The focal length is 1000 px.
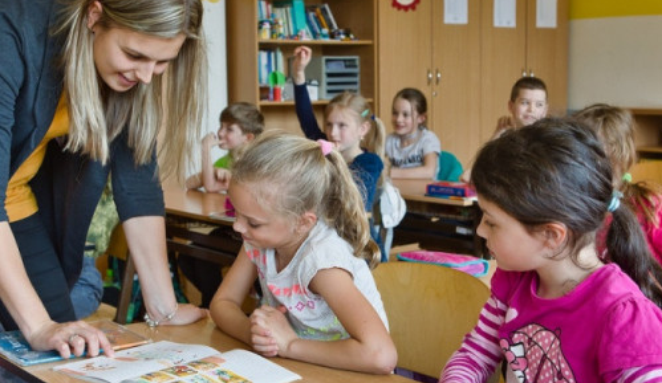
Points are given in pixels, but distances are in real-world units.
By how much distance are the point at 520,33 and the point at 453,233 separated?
3666 millimetres

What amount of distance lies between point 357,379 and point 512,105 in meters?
3.75

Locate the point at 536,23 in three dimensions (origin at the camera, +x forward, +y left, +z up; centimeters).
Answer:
(762, -157, 128)

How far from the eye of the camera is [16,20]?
171 centimetres

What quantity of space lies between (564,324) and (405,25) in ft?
17.9

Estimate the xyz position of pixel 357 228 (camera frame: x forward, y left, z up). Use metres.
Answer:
(1.98, -0.05, -0.07)

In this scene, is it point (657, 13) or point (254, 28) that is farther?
point (657, 13)

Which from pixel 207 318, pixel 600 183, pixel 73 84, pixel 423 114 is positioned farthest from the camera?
pixel 423 114

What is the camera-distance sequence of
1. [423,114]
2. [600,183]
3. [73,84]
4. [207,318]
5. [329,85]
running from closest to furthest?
[600,183]
[73,84]
[207,318]
[423,114]
[329,85]

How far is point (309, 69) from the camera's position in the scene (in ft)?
21.3

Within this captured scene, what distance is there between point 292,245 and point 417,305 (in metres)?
0.31

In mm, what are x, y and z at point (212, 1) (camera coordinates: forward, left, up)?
(6033, 716, 1150)

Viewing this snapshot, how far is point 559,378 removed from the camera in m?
1.46

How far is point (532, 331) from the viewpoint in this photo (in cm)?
150

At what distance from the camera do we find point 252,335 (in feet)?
5.91

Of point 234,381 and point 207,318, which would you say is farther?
point 207,318

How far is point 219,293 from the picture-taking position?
2033 mm

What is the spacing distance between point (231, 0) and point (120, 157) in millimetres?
4273

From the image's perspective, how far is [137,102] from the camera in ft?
6.31

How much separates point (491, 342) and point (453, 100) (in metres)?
5.64

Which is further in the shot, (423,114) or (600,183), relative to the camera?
(423,114)

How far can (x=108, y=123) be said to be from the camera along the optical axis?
6.30 ft

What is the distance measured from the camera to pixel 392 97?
263 inches
